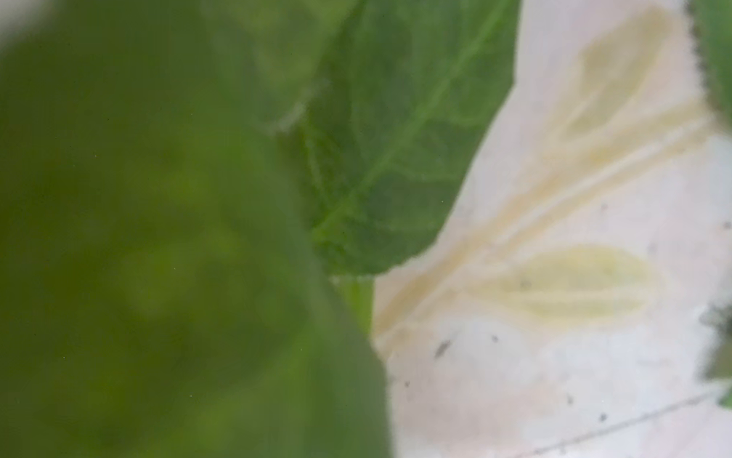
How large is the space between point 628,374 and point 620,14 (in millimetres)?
54

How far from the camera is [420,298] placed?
8.1 centimetres

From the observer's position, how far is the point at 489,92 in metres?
0.070

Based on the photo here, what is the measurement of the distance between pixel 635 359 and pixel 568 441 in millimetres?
19

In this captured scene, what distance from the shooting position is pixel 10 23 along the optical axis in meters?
0.069

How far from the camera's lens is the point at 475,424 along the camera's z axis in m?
0.088

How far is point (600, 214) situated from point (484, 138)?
2.2cm

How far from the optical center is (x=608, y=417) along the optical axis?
3.48 inches

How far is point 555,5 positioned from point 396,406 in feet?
0.209

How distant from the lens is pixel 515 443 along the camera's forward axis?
8.9cm

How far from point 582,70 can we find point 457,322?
1.58 inches

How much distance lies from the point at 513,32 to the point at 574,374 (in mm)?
54

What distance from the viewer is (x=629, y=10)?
7.1cm

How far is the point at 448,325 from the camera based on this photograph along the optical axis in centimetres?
8.3

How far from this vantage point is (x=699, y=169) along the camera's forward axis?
7.7cm

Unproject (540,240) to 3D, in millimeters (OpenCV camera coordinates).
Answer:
(28, 2, 79)

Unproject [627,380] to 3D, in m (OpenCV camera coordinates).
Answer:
(0.046, 0.025, 0.086)

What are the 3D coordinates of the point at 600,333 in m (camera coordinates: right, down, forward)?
(0.040, 0.017, 0.084)
